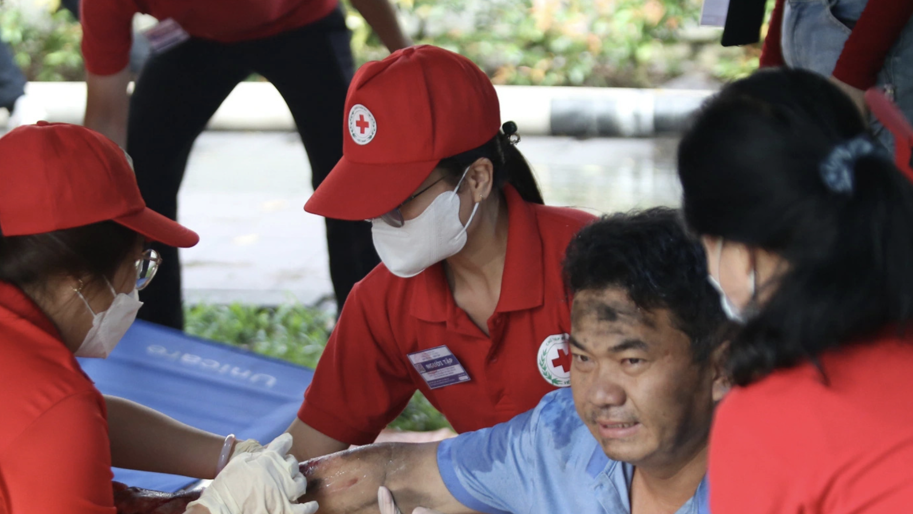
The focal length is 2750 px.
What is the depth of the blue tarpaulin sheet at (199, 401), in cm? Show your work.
Edge pixels: (84, 371), (312, 371)
Real span ≈ 38.2 cm
Apparent span = 312 - 84 = 228 px
Distance = focal length * real span / apparent span = 2750 * 38.2 / 228 = 460.7 cm
